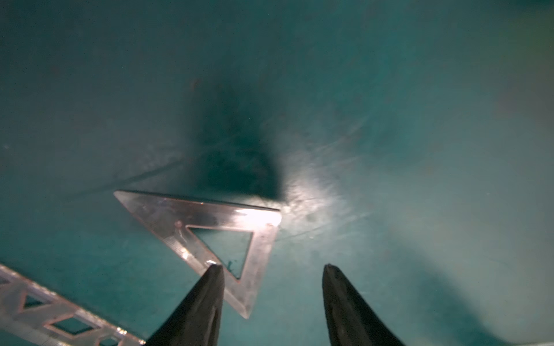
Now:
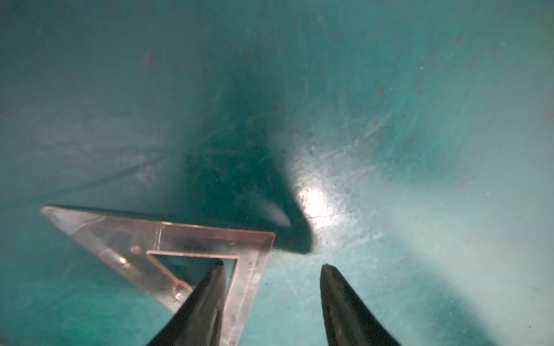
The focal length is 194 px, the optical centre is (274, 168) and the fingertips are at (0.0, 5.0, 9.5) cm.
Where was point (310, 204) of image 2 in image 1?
[308, 188]
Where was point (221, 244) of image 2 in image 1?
[240, 220]
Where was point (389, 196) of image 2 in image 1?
[369, 181]
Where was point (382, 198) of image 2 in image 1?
[365, 183]
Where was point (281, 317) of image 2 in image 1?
[287, 285]
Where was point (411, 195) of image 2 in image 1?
[387, 179]
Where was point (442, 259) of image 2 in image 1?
[418, 235]
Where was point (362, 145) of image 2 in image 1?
[347, 141]
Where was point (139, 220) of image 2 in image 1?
[181, 201]
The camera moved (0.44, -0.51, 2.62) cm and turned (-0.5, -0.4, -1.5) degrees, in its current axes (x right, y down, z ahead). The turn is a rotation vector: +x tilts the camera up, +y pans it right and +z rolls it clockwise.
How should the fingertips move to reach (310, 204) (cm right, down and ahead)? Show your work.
Same point in image 1: (308, 188)
Lens distortion: small
With the camera's turn undone = (308, 188) rotated by (0.5, 0.4, 1.5) degrees = (309, 187)
Shift in y = 187 − 204 = -17 px
Pixels from centre = 187 − 168 = 19 px
Depth = (focal length × move down − pixels from centre × move ahead) / shift = (194 × (-0.51) − 19 × 2.62) / (-17) = (-98.94 − 49.78) / (-17) = -148.72 / (-17) = 8.7 cm
Right of the camera = (x − centre x) × depth / focal length = (310 − 274) × 8.7 / 194 = 1.6 cm
Down from the camera = (y − centre y) × depth / focal length = (204 − 168) × 8.7 / 194 = 1.6 cm
From the fingertips = (right, down, depth) − fingertips = (1.6, 1.6, 8.7) − (0.0, 5.0, 9.5) = (1.6, -3.4, -0.8) cm
Between the fingers? no
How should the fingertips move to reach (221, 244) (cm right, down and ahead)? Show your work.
Same point in image 1: (240, 220)
Lens distortion: small
With the camera's turn undone = (240, 220) rotated by (0.5, 0.4, 1.5) degrees = (240, 217)
Shift in y = 217 − 244 = -27 px
Pixels from centre = 217 − 168 = 49 px
Depth = (focal length × move down − pixels from centre × move ahead) / shift = (194 × (-0.51) − 49 × 2.62) / (-27) = (-98.94 − 128.38) / (-27) = -227.32 / (-27) = 8.4 cm
Right of the camera ≈ -2.3 cm
Down from the camera ≈ 3.1 cm
From the fingertips = (right, down, depth) − fingertips = (-2.3, 3.1, 8.4) − (0.0, 5.0, 9.5) = (-2.3, -1.9, -1.1) cm
Between the fingers? no
